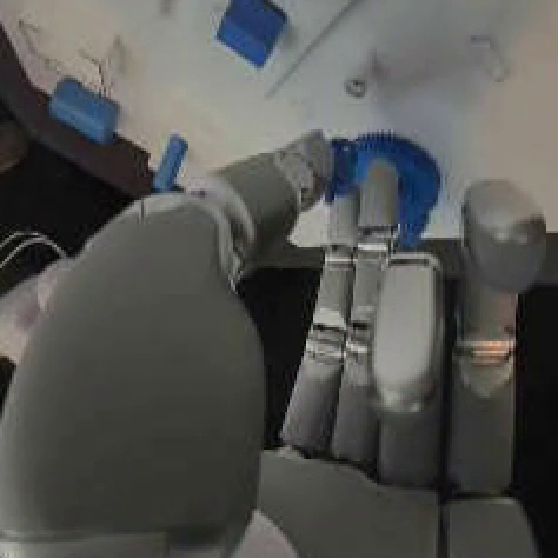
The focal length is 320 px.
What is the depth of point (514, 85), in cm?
9.3
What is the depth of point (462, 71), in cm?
10.1
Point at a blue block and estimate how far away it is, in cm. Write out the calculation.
Pixel: (253, 24)
Edges: (233, 50), (266, 1)
Apparent span = √((266 − 233)² + (50 − 1)²) = 59 px
Actual span ≈ 2.0 cm
Distance = focal length × actual span / apparent span = 320 × 2.0 / 59 = 10.8 cm
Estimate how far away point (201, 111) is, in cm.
21.3
